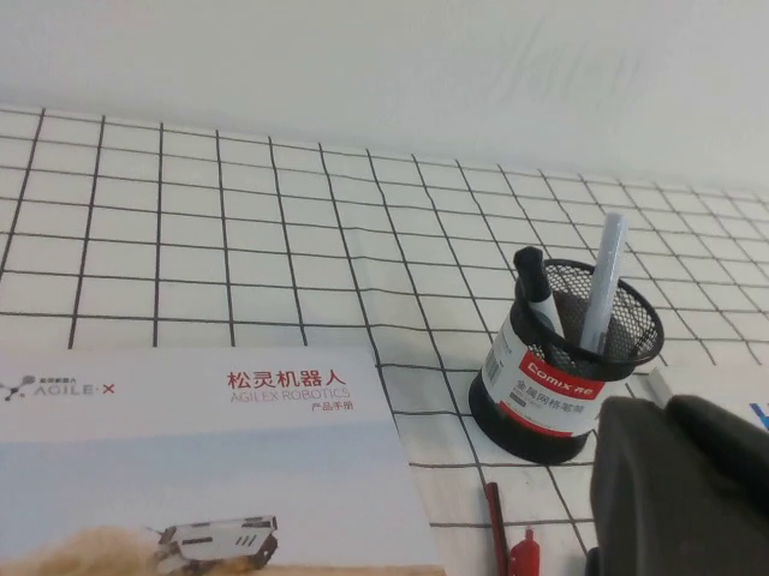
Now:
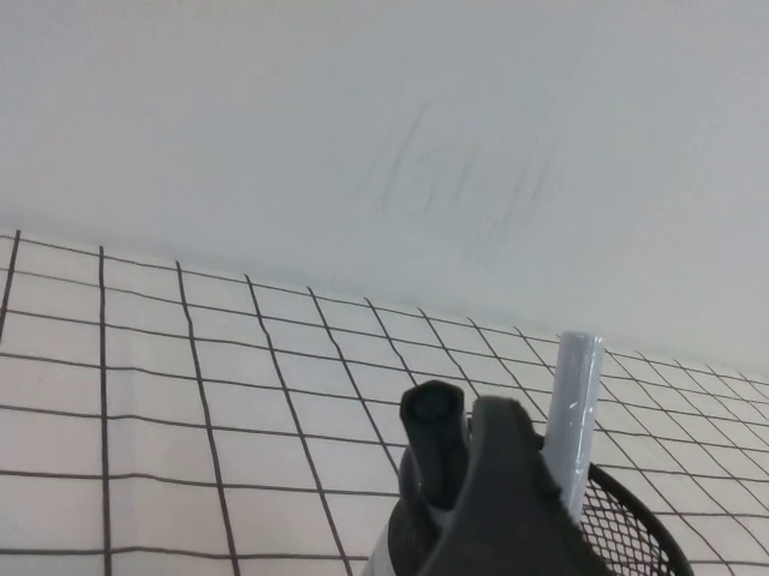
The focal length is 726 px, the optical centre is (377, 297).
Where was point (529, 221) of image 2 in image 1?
[626, 96]
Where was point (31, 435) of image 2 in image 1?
[316, 268]
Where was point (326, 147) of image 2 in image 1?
[467, 60]
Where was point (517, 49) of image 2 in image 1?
out of view
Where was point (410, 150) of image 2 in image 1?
[530, 55]
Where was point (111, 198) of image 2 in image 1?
[325, 112]
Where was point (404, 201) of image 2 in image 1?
[526, 92]
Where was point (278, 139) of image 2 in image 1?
[433, 59]
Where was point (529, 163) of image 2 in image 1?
[625, 53]
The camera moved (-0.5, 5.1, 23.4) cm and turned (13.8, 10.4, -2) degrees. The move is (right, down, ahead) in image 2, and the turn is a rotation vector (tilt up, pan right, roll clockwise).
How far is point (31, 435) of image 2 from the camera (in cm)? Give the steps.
Match in image 1: (316, 268)
Lens distortion: small
Without the rotation = (316, 268) rotated by (-13.8, -10.4, 2) degrees = (174, 443)
Shift in x = 174 − 31 = 143 px
Pixels from centre = 174 − 377 = -203 px
Depth = (focal length × move right − pixels from centre × move ahead) ÷ shift = (726 × (-0.5) − (-203) × 23.4) ÷ 143 = (-363 − (-4750.2)) ÷ 143 = 4387.2 ÷ 143 = 30.7 cm
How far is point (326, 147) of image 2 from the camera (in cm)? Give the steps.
Match in image 1: (467, 60)
Lens distortion: small
Without the rotation = (467, 60) rotated by (-13.8, -10.4, 2) degrees = (338, 245)
Shift in y = 245 − 147 = 98 px
Pixels from centre = 245 − 297 = -52 px
Depth = (focal length × move down − pixels from centre × move ahead) ÷ shift = (726 × 5.1 − (-52) × 23.4) ÷ 98 = (3702.6 − (-1216.8)) ÷ 98 = 4919.4 ÷ 98 = 50.2 cm
